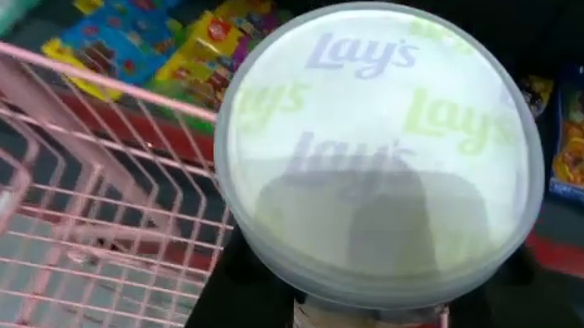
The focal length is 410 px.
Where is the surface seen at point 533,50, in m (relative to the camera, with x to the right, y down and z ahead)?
(0.354, -0.167, 0.567)

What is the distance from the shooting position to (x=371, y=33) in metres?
0.089

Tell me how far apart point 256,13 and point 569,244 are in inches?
19.48

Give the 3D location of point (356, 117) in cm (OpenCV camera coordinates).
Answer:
(1.3, -0.9, 7.9)

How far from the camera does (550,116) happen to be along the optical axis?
1.744ft

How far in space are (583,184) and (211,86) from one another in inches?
18.66

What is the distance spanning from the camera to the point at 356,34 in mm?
89

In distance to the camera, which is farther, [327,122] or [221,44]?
[221,44]

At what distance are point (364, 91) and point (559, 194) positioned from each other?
20.35 inches

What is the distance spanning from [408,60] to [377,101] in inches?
0.51

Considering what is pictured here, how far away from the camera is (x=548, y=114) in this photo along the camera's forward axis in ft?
1.754

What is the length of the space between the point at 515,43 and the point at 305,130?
0.610 metres

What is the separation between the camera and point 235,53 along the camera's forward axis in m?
0.509

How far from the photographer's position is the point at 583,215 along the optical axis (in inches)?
19.01

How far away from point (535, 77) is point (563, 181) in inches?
6.63

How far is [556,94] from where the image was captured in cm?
53.4

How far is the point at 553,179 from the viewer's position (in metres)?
0.481

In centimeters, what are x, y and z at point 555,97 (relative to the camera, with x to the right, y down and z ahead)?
(37.0, -9.4, 53.6)

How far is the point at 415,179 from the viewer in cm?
7.3
